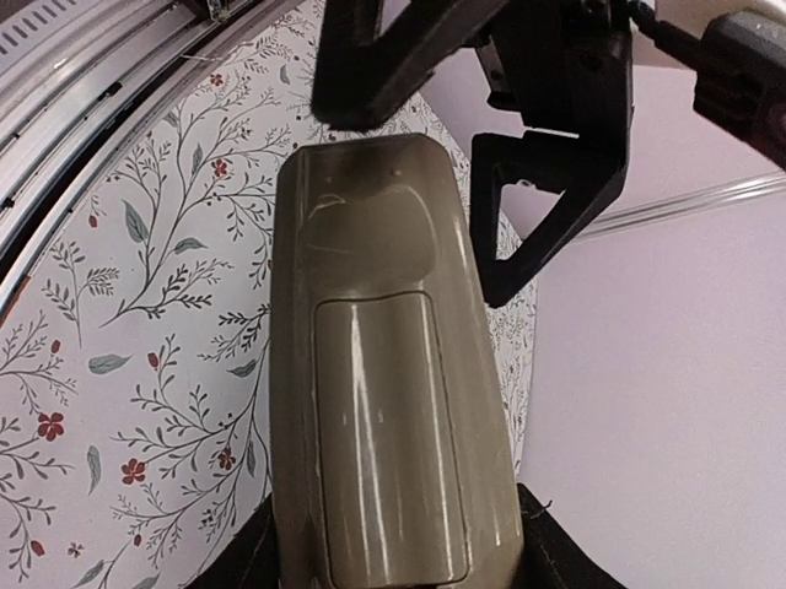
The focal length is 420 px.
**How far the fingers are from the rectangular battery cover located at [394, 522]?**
3.4 centimeters

